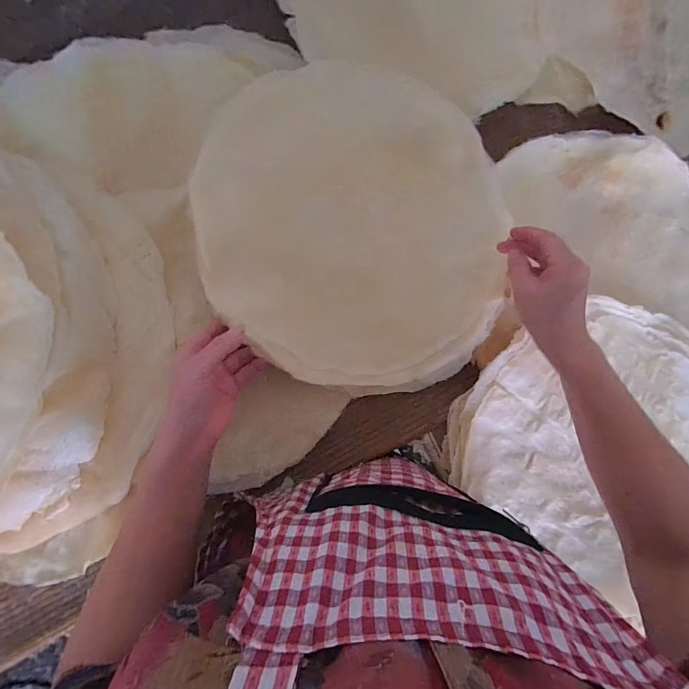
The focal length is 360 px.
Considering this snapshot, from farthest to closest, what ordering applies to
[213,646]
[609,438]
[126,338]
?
[126,338] → [609,438] → [213,646]

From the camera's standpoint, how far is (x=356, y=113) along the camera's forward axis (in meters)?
0.40

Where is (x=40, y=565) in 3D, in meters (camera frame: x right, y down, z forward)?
(-0.327, 0.238, 0.382)

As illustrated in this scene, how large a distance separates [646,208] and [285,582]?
0.59m

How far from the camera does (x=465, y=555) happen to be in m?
0.24

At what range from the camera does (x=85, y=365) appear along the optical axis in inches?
14.28

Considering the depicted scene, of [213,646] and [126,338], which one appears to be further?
[126,338]

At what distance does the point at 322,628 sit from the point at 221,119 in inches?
17.29

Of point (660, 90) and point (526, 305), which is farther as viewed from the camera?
point (660, 90)

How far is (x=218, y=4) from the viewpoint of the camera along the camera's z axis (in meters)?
0.41

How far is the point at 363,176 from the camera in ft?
1.34

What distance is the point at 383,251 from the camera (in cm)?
41.7

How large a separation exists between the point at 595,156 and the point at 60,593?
824mm

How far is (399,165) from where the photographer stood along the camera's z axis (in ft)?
1.35

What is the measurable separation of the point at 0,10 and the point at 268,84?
331mm

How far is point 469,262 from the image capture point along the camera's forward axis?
0.41m

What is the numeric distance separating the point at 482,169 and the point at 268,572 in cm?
45.9

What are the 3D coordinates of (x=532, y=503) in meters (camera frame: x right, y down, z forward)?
(0.238, 0.201, 0.451)

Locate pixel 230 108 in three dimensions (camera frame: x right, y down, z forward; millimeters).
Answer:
(-119, -246, 372)

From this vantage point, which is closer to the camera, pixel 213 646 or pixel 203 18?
pixel 213 646

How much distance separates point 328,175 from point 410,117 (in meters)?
0.11

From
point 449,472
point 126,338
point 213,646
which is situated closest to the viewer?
point 213,646

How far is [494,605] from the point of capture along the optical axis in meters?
0.20
